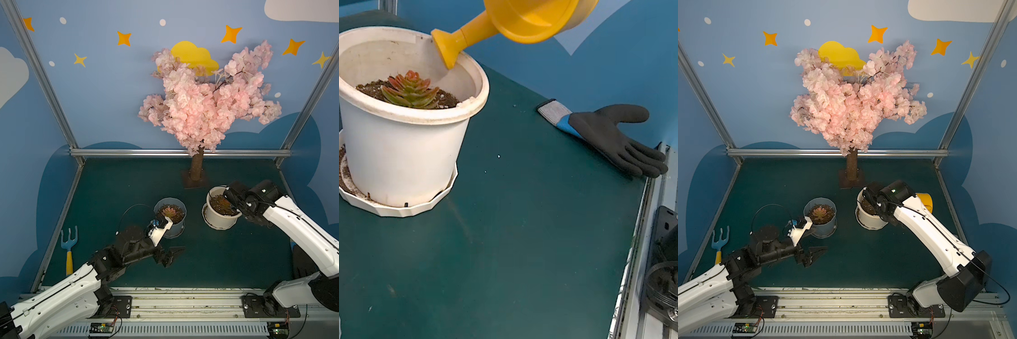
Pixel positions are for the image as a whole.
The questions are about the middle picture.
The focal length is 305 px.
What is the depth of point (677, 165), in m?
0.594
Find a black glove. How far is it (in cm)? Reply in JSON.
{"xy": [615, 136], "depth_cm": 54.1}
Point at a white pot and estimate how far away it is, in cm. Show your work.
Position in the image: (401, 146)
Endpoints: (343, 129), (490, 87)
Size in the image = √((490 − 343)² + (129 − 87)²) = 153 px
Actual size ≈ 15.3 cm
Distance = focal length × actual size ÷ size in the image = 305 × 15.3 ÷ 153 = 30.5 cm
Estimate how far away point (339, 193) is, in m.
0.358
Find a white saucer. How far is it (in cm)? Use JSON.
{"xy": [393, 207], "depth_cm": 34.4}
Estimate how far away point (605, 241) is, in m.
0.419
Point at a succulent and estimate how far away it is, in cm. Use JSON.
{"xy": [409, 91], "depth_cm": 31.8}
